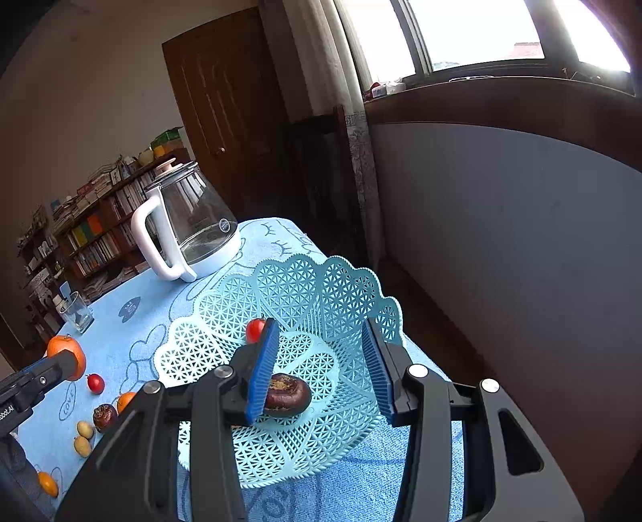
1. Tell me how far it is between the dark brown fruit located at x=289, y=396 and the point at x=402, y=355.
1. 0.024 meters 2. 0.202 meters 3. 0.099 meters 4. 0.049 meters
3
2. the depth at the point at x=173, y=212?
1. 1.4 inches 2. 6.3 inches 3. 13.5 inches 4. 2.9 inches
3
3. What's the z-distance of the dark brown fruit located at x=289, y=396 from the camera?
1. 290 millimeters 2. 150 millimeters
2
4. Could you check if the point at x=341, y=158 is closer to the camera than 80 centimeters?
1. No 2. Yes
1
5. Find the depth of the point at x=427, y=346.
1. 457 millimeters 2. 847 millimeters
2
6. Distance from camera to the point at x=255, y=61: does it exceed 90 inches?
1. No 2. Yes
1
